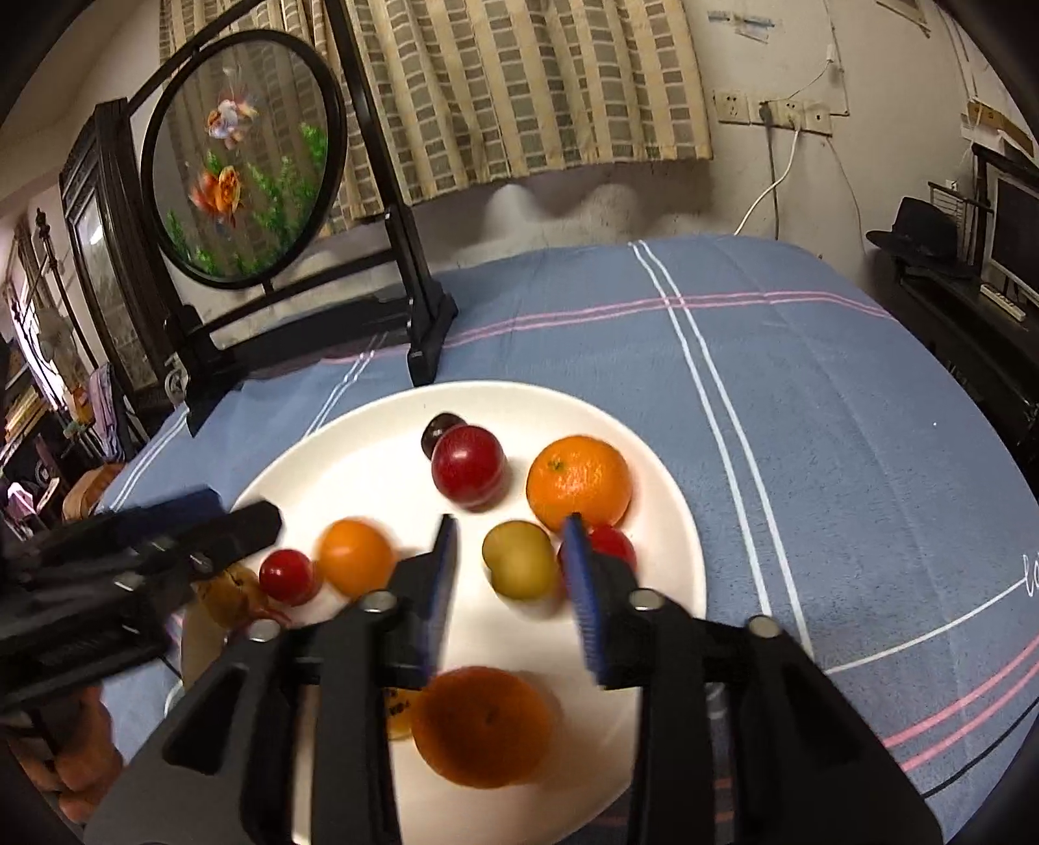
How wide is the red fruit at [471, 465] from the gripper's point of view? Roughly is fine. 37mm
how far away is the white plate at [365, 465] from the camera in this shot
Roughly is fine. 241mm
